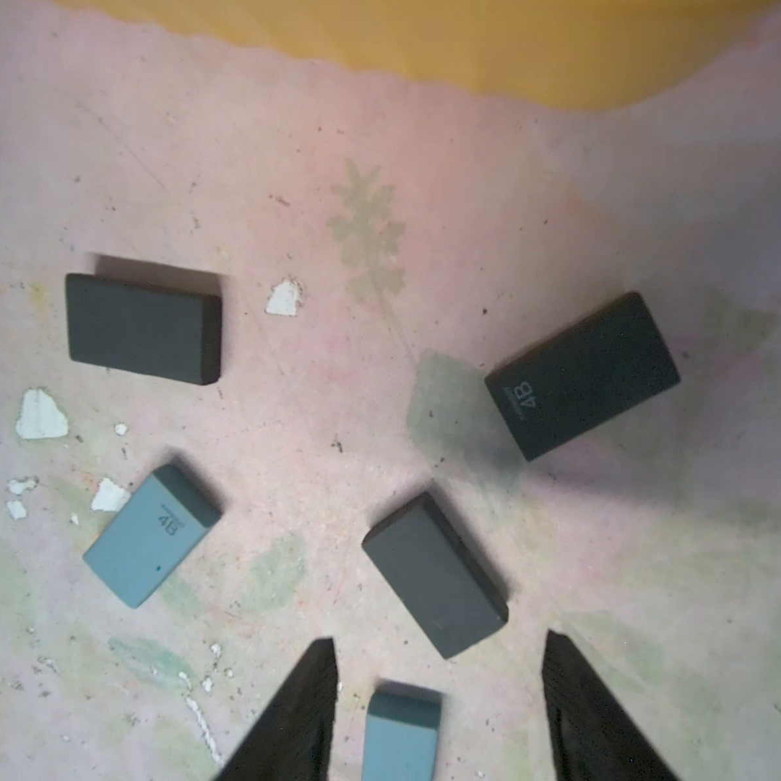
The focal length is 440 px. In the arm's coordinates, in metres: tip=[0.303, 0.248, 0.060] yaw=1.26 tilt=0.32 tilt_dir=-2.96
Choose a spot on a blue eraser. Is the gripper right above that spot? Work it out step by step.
Blue eraser: pixel (401, 733)
Where the gripper would land: (450, 560)
Offset right in the picture: about -0.016 m
Offset up in the picture: about -0.061 m
Picture right, in the arm's axes = (cos(yaw), sin(yaw)) = (cos(1.26), sin(1.26)) = (0.306, 0.952)
Picture up, in the arm's axes = (-sin(yaw), cos(yaw)) = (-0.952, 0.306)
Move = offset right * picture right + offset up * picture up = -0.016 * (0.306, 0.952) + (-0.061) * (-0.952, 0.306) = (0.053, -0.034) m
New position = tip + move = (0.303, 0.248) + (0.053, -0.034) = (0.356, 0.214) m
Length of the move = sqrt(0.053^2 + (-0.034)^2) = 0.063 m
Lined up (within 0.02 m)? 0.063 >= 0.02, so no
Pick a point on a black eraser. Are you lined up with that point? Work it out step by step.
Black eraser: pixel (434, 584)
Where the gripper would land: (450, 560)
Offset right in the picture: about -0.005 m
Offset up in the picture: about -0.008 m
Picture right, in the arm's axes = (cos(yaw), sin(yaw)) = (cos(1.26), sin(1.26)) = (0.306, 0.952)
Picture up, in the arm's axes = (-sin(yaw), cos(yaw)) = (-0.952, 0.306)
Move = offset right * picture right + offset up * picture up = -0.005 * (0.306, 0.952) + (-0.008) * (-0.952, 0.306) = (0.006, -0.007) m
New position = tip + move = (0.303, 0.248) + (0.006, -0.007) = (0.309, 0.241) m
Length of the move = sqrt(0.006^2 + (-0.007)^2) = 0.009 m
Lined up (within 0.02 m)? 0.009 < 0.02, so yes
